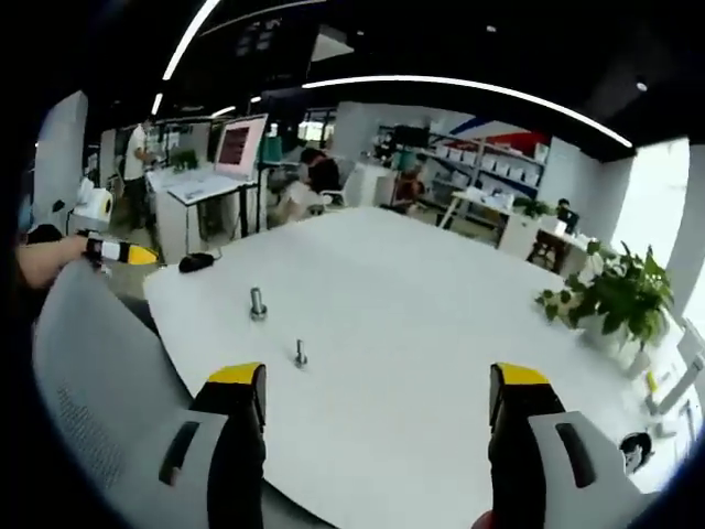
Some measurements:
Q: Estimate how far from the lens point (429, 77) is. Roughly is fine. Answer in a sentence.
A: Measured from the camera, point (429, 77) is 349cm away.
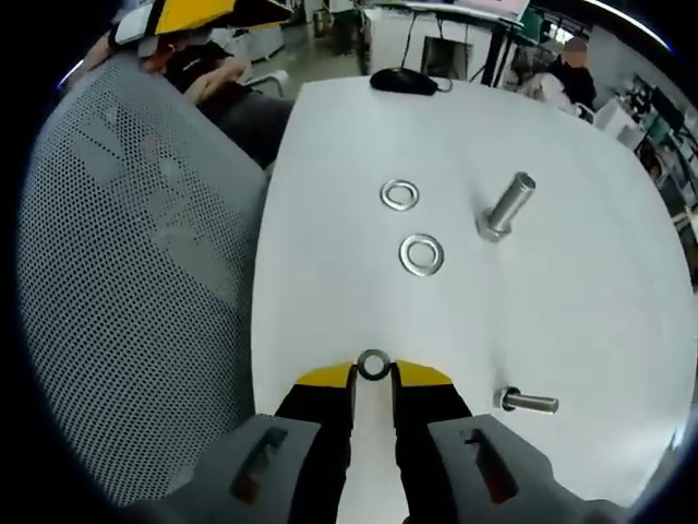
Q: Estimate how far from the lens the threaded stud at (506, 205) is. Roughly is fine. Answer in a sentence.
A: Measured from the camera, the threaded stud at (506, 205) is 15cm away.
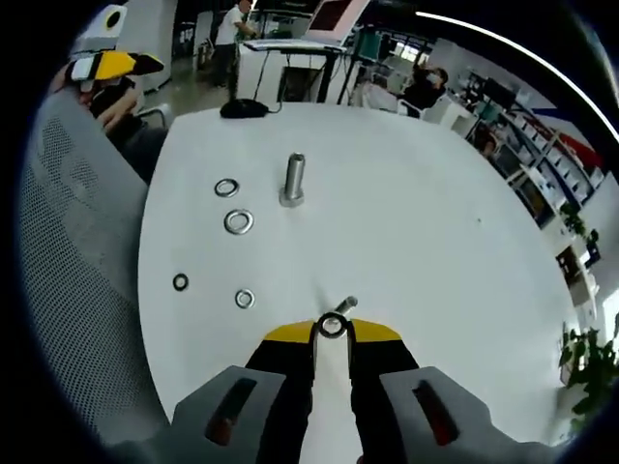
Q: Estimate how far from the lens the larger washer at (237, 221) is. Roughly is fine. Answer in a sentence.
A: Measured from the camera, the larger washer at (237, 221) is 23cm away.
